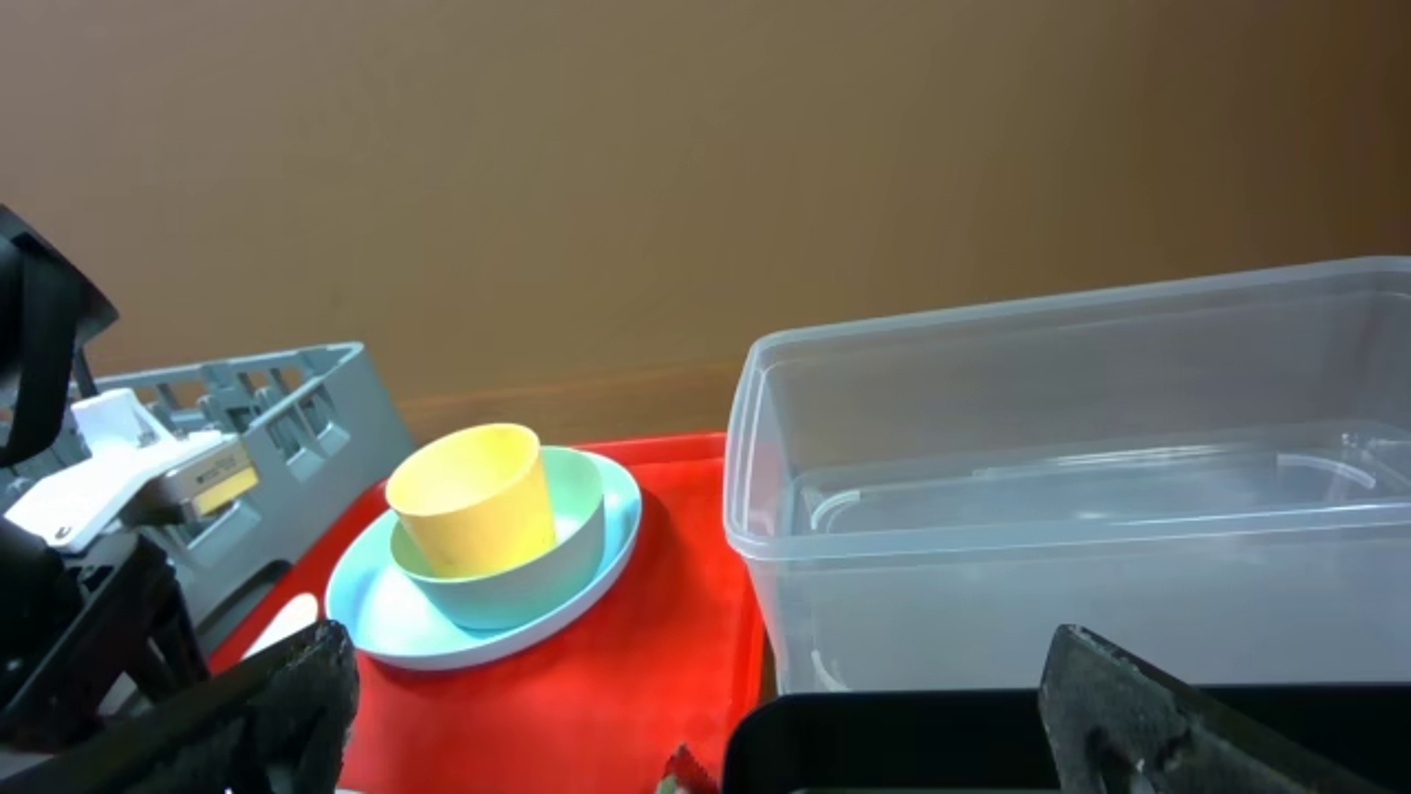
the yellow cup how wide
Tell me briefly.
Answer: I'd say 6.8 cm.
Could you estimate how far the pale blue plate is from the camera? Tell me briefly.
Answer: I'd say 37.6 cm.
